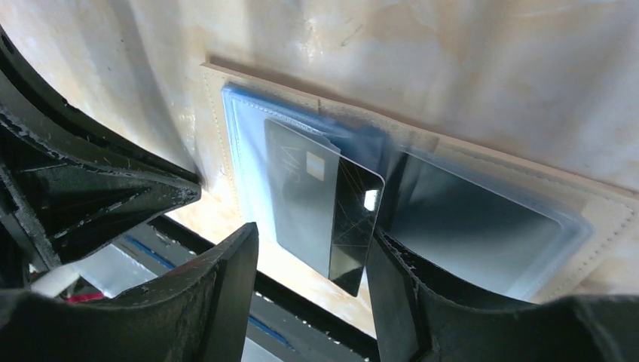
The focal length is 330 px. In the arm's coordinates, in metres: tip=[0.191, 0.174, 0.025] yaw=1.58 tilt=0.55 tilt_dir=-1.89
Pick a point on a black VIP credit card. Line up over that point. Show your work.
Black VIP credit card: pixel (325, 188)
Going straight down, the gripper lands at: (316, 221)
Gap right in the image ~ 0.004 m
Gap up in the image ~ 0.022 m
Image right, in the arm's axes = (cos(yaw), sin(yaw)) = (cos(1.58), sin(1.58)) = (-0.009, 1.000)
Image up, in the arm's axes = (-sin(yaw), cos(yaw)) = (-1.000, -0.009)
Move = gap right * image right + gap up * image up = 0.004 * (-0.009, 1.000) + 0.022 * (-1.000, -0.009) = (-0.022, 0.004) m
New position = tip + move = (0.191, 0.174) + (-0.022, 0.004) = (0.169, 0.178) m
Length of the move = sqrt((-0.022)**2 + 0.004**2) = 0.022 m
Lined up to begin with (within 0.02 m)? 0.022 >= 0.02, so no
